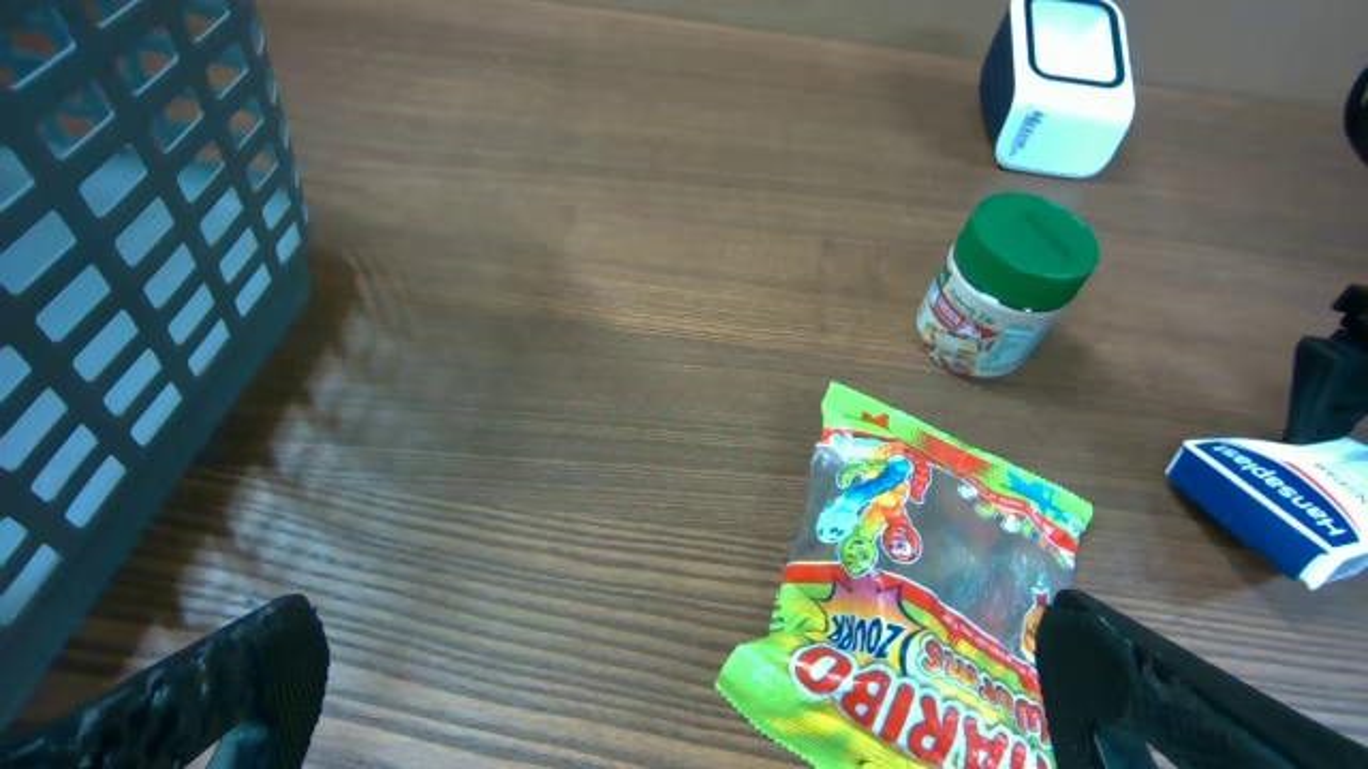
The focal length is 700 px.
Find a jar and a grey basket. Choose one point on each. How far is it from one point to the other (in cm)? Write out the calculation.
Jar: at (1022, 257), depth ≈ 33.9 cm
Grey basket: at (154, 212), depth ≈ 25.4 cm
Offset in the image plane ≈ 36.2 cm
Depth offset = 33.9 - 25.4 = 8.5 cm
Straight-line distance = √(offset in the image plane² + depth offset²) = √(36.2² + 8.5²) = 37.2 cm
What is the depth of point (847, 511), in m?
0.300
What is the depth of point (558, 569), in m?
0.307
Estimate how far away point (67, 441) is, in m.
0.243
